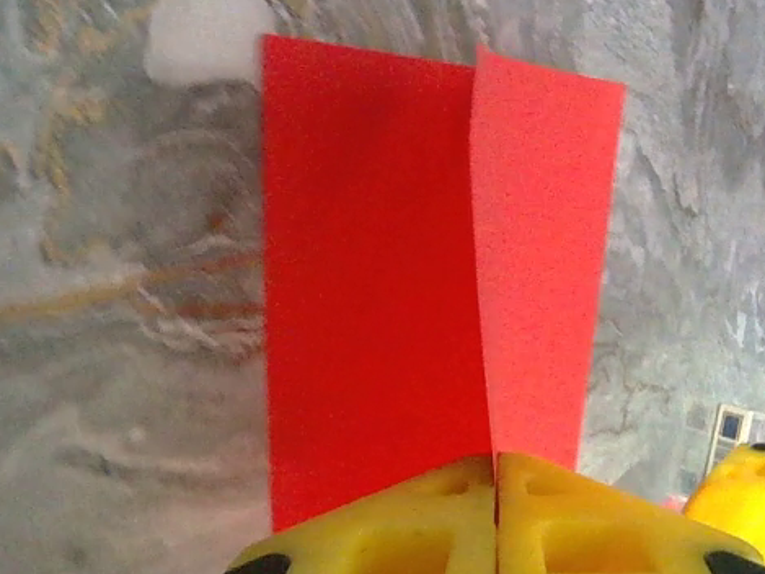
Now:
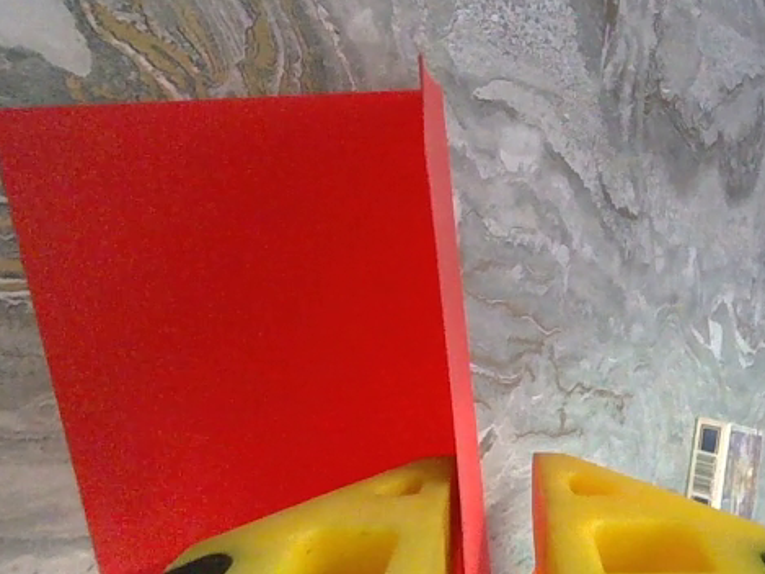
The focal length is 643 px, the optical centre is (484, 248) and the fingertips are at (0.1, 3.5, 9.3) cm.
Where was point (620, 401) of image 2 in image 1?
[667, 395]
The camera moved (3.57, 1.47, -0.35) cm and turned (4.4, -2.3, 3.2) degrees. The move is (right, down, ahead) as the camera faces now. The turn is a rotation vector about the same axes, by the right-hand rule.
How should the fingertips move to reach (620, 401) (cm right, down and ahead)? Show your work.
Same point in image 1: (667, 395)
Lens distortion: small
Without the rotation = (667, 395) rotated by (-4.4, 2.3, -3.2) degrees = (709, 439)
Disparity in x = 709 − 620 = 89 px
Pixels from centre = 709 − 484 = 225 px
Depth = (focal length × move right − pixels from centre × move ahead) / disparity = (643 × 3.57 − 225 × (-0.35)) / 89 = (2295.51 − (-78.75)) / 89 = 2374.26 / 89 = 26.7 cm
Right of the camera = (x − centre x) × depth / focal length = (620 − 484) × 26.7 / 643 = 5.6 cm
Down from the camera = (y − centre y) × depth / focal length = (401 − 248) × 26.7 / 643 = 6.4 cm
From the fingertips = (right, down, depth) − fingertips = (5.6, 6.4, 26.7) − (0.1, 3.5, 9.3) = (5.5, 2.9, 17.4) cm
Is that point where the fingertips would close? no
